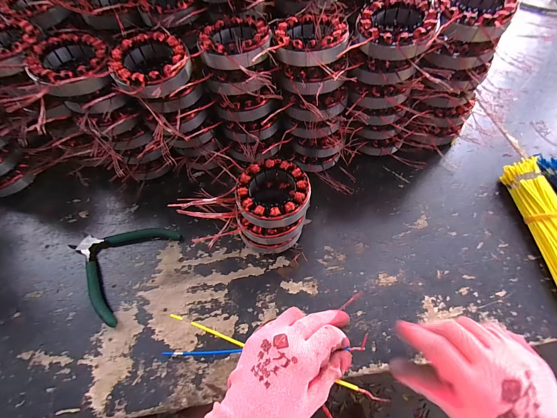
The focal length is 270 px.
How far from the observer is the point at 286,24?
1.060ft

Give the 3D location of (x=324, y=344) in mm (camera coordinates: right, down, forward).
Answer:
(39, 117, 231)

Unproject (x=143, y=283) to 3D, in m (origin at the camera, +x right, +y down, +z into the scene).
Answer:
(-0.179, 0.098, 0.353)

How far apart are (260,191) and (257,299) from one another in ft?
0.454

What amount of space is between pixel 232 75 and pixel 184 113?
78 millimetres

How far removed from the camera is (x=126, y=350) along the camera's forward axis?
1.017ft

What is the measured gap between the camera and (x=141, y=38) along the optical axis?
312 mm

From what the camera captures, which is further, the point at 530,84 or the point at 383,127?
the point at 530,84

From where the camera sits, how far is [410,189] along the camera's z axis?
40.7 cm

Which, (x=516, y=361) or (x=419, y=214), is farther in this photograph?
(x=419, y=214)

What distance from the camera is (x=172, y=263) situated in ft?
1.202

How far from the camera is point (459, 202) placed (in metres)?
0.390

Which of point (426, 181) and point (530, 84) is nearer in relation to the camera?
point (426, 181)

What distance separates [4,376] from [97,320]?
0.337 feet

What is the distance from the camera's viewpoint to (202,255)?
37.2 cm

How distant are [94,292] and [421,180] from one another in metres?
0.488

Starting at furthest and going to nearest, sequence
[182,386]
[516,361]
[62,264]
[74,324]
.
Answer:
1. [62,264]
2. [74,324]
3. [182,386]
4. [516,361]

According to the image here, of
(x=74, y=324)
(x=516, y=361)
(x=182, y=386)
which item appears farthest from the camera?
(x=74, y=324)

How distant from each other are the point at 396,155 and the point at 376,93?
123mm

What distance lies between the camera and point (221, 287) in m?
0.344

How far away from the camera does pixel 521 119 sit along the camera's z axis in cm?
45.5

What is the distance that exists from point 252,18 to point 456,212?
37.8 cm

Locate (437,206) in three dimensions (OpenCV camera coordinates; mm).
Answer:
(232, -4, 389)
